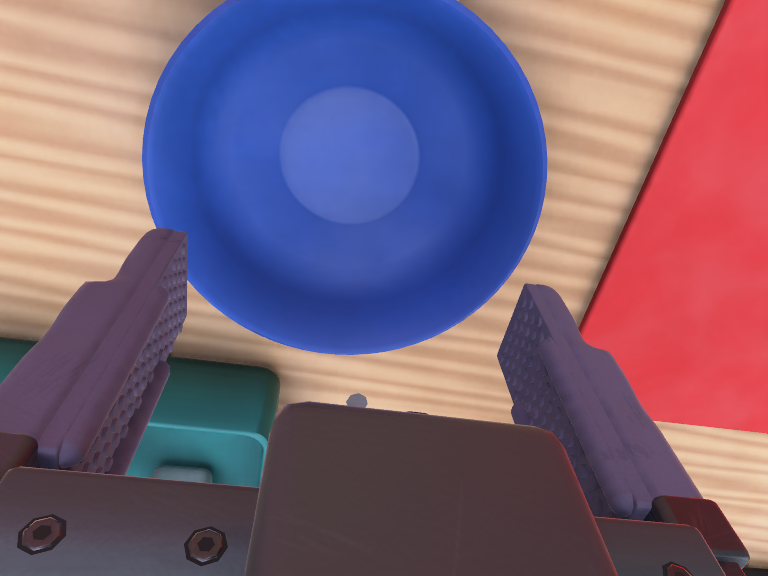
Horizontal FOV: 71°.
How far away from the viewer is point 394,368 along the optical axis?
11.61 inches

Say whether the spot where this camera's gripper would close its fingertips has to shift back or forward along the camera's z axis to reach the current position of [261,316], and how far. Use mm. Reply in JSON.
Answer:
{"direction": "forward", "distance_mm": 62}

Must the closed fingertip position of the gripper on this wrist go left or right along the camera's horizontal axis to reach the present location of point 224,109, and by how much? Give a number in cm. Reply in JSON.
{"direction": "left", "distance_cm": 5.2}

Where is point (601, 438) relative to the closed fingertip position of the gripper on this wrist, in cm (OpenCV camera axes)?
(5.2, 2.7, -5.1)

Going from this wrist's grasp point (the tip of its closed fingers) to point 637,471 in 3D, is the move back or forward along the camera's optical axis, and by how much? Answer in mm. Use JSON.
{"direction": "back", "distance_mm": 57}

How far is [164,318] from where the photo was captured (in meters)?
0.13

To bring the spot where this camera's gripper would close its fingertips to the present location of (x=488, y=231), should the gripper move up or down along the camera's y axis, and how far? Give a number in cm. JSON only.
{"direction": "up", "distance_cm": 2.6}

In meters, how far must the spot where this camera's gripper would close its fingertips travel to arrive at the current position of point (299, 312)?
0.08

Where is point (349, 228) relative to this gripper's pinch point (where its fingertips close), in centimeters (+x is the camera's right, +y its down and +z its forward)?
(-0.7, -3.0, 8.4)

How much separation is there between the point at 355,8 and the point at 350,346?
0.414ft

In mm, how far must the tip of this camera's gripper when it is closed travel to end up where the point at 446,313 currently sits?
72

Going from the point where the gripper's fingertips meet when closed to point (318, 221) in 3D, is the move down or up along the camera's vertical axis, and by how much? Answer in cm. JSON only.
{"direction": "up", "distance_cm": 3.3}

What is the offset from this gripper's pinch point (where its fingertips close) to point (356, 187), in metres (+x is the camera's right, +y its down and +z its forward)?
(-0.004, -0.047, 0.075)

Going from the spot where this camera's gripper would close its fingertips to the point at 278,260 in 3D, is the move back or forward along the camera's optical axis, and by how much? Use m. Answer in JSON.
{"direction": "forward", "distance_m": 0.079}

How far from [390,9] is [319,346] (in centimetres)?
12.8

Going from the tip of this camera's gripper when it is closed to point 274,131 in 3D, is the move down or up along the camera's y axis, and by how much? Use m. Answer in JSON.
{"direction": "up", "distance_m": 0.066}

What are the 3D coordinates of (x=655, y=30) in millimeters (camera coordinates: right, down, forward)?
(107, -102, 213)

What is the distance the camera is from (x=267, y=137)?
21.8cm

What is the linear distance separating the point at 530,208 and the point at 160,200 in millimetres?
132

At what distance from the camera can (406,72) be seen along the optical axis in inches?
8.05
